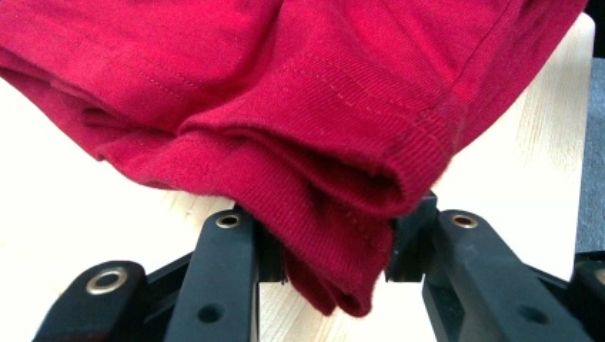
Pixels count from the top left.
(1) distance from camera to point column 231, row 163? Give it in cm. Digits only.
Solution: 7.1
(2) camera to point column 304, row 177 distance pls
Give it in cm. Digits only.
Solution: 7.0
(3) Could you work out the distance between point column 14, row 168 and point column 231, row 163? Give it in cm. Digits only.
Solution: 31.0
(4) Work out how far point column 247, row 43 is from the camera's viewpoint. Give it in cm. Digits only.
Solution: 9.9
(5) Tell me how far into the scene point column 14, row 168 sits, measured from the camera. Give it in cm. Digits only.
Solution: 27.1
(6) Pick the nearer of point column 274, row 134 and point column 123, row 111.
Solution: point column 274, row 134
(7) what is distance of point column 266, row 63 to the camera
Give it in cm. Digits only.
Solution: 9.9
